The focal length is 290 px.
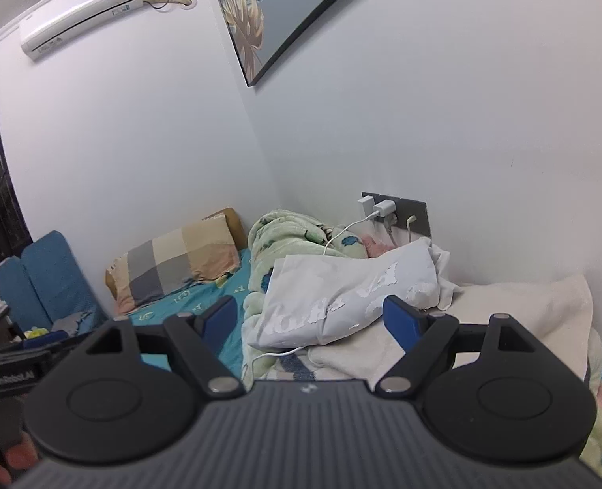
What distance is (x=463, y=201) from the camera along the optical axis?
48.8 centimetres

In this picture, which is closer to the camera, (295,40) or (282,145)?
(295,40)

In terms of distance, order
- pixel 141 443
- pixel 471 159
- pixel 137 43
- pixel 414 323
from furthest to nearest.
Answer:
pixel 137 43, pixel 471 159, pixel 414 323, pixel 141 443

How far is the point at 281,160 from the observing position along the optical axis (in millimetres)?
1388

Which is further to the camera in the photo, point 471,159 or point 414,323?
point 471,159

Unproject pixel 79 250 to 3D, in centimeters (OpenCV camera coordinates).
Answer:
(-132.8, 5.3, 138.5)

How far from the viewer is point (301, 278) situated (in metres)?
0.533

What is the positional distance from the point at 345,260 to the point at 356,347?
0.203 m

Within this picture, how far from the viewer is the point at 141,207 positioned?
147.5 centimetres

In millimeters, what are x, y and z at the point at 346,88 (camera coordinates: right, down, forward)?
(113, -398, 668)

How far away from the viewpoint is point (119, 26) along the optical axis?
1.136m

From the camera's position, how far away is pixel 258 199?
1.717 metres

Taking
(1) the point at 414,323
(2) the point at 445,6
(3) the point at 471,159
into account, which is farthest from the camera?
(3) the point at 471,159

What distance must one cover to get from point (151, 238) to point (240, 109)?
2.969 ft

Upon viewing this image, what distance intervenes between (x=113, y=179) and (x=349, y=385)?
175.1 centimetres

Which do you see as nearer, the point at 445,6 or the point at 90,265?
the point at 445,6

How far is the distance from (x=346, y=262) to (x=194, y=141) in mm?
1340

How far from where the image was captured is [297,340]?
1.395 feet

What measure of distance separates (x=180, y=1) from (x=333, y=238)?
68.31 inches

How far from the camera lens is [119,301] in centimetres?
124.3

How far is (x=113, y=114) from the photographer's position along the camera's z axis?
51.04 inches

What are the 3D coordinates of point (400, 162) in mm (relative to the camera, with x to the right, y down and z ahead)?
(225, -185, 616)

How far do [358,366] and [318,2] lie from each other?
760 millimetres
